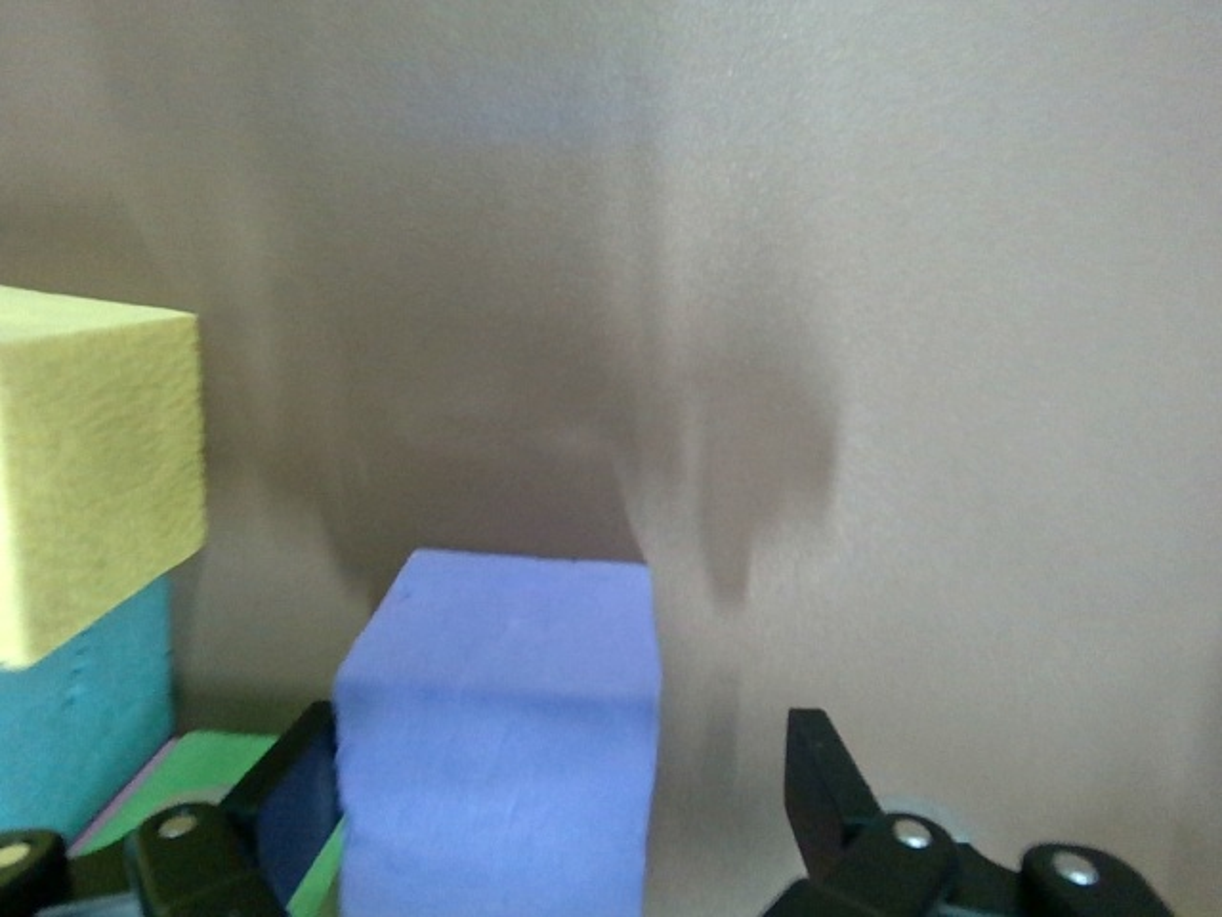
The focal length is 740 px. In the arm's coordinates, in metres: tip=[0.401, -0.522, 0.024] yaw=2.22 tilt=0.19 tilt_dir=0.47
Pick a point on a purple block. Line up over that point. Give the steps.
Purple block: at (501, 734)
Where the gripper would land: (570, 746)
Gap right in the image ≈ -0.008 m
Gap up in the image ≈ 0.025 m
Image right, in the arm's axes = (cos(yaw), sin(yaw)) = (cos(2.22), sin(2.22)) = (-0.605, 0.797)
Image up, in the arm's axes = (-sin(yaw), cos(yaw)) = (-0.797, -0.605)
Move = gap right × image right + gap up × image up = -0.008 × (-0.605, 0.797) + 0.025 × (-0.797, -0.605) = (-0.015, -0.022) m
New position = tip + move = (0.401, -0.522) + (-0.015, -0.022) = (0.386, -0.544) m
Distance to move = √((-0.015)² + (-0.022)²) = 0.027 m
Already lined up (within 0.02 m)? 0.027 ≥ 0.02, so no
